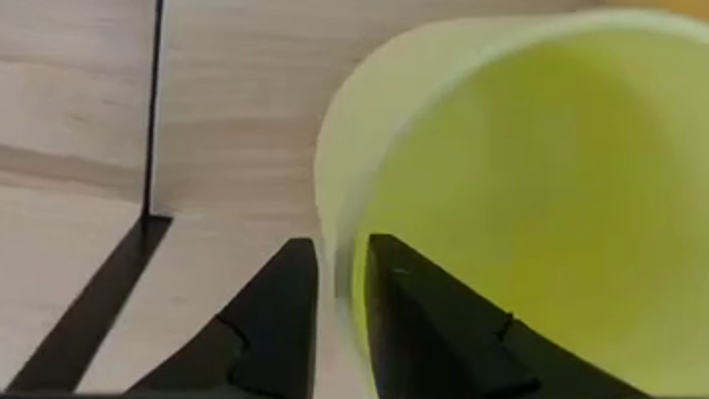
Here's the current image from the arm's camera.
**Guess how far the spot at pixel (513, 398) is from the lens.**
~6.2 cm

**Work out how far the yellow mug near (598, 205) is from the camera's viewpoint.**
~15.9 cm

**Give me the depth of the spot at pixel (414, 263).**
~9.2 cm

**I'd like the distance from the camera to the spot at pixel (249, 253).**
~21.3 cm

